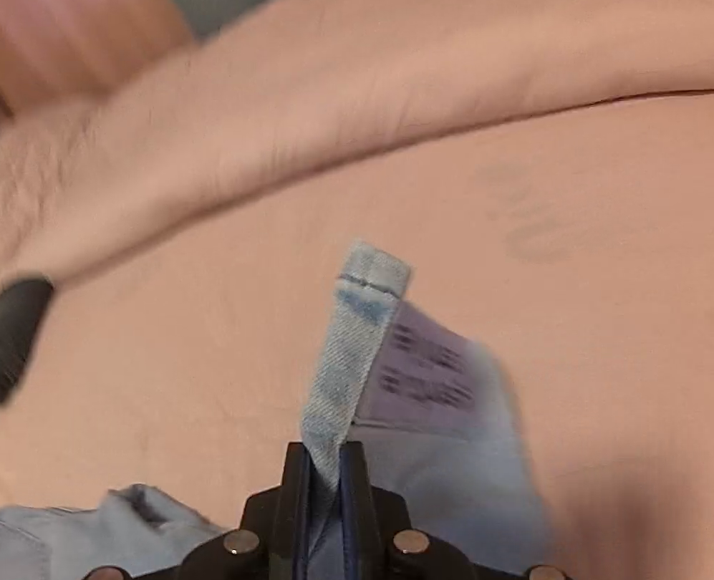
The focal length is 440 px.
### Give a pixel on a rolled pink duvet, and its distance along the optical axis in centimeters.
(470,57), 37.7 centimetres

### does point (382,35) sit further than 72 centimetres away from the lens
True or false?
false

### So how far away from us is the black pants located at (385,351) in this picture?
not visible

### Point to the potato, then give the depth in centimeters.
not visible

